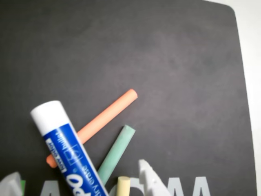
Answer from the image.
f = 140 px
The marker at (67, 151) lies at roughly 8.4 centimetres from the camera.
Looking through the camera, the green stick at (117, 152) is about 10.6 centimetres away.
As far as I can tell, the orange stick at (107, 114) is 10.9 centimetres from the camera.
The distance from the camera to the spot at (105, 67) comes out to 12.4 centimetres.
The distance from the camera to the spot at (211, 176) is 12.2 centimetres.
Measured from the camera, the spot at (25, 106) is 10.9 centimetres away.
From the viewpoint of this photo, the spot at (146, 57) is 13.2 centimetres away.
